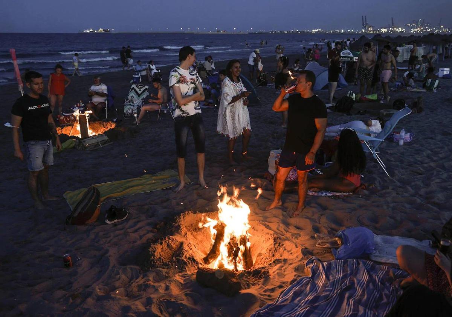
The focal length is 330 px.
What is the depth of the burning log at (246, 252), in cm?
392.4
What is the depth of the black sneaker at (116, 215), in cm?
473.4
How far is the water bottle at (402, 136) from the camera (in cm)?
753.5
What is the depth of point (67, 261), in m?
3.703
